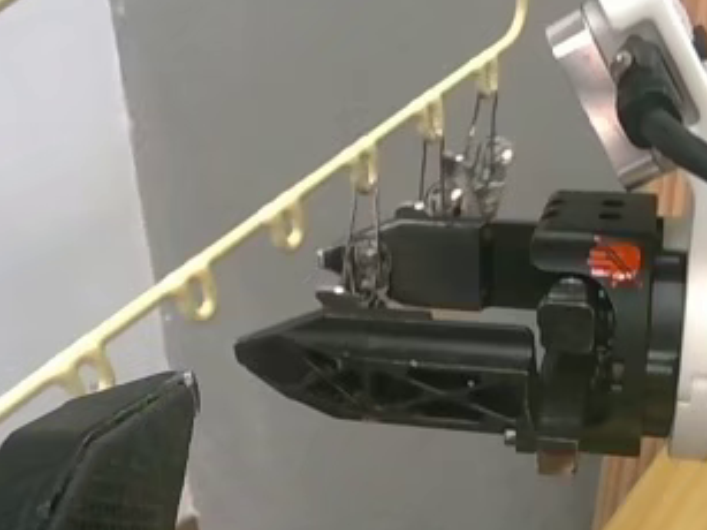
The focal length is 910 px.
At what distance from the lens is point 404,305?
0.744ft

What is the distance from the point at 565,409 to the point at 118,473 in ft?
0.437

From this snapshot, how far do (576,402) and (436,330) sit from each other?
0.036 meters

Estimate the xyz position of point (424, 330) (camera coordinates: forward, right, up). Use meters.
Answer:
(0.208, 0.016, -0.015)

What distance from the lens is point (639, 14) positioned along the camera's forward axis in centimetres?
17.2

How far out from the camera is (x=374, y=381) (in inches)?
8.22

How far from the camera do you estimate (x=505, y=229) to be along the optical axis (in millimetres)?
221

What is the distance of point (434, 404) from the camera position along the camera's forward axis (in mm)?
207

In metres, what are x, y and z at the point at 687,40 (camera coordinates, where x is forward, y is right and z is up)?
(0.174, 0.065, 0.044)

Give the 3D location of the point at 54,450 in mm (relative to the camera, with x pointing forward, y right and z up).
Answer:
(78, -25, -16)

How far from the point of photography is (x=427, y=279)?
0.224 metres

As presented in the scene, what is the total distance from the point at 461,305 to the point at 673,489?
0.321 meters

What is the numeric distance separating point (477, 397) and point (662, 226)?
0.188 feet

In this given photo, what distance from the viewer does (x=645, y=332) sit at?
19.1 cm

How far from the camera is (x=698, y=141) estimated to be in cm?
15.1

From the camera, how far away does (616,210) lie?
205 millimetres
